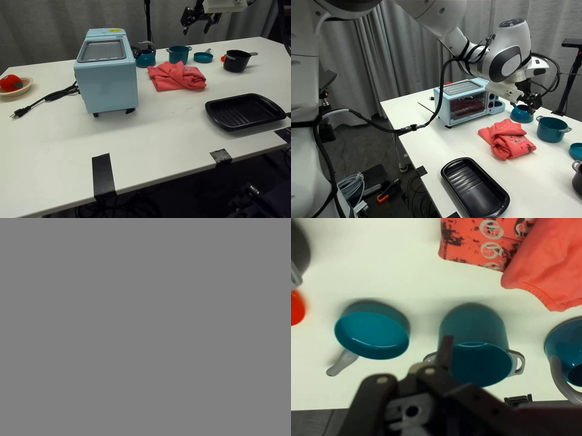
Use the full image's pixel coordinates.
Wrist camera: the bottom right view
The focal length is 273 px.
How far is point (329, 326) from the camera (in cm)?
45.1
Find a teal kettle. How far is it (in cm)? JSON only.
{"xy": [576, 344], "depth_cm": 43.2}
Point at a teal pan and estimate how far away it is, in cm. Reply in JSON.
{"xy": [372, 330], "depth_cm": 45.3}
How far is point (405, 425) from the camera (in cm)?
11.3
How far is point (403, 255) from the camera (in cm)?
36.0
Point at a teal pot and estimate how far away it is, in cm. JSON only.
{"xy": [474, 328], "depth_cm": 38.5}
